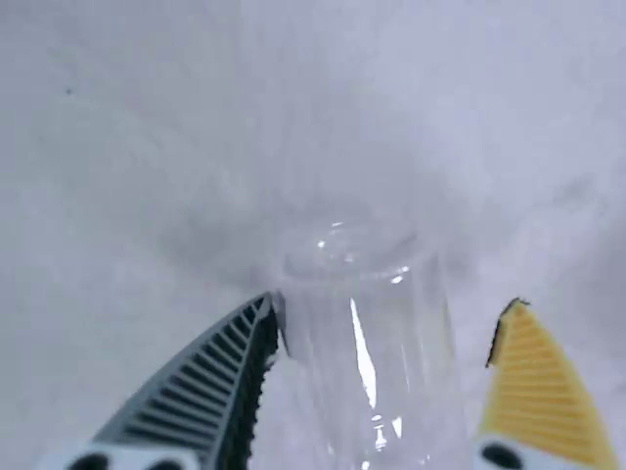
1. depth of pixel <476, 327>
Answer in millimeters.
138mm
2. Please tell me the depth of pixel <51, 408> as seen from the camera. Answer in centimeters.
13.7cm
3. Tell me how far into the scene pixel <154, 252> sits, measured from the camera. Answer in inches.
5.0in
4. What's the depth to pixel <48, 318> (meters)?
0.130m
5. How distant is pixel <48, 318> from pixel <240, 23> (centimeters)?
9.9cm
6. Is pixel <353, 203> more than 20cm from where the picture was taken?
No
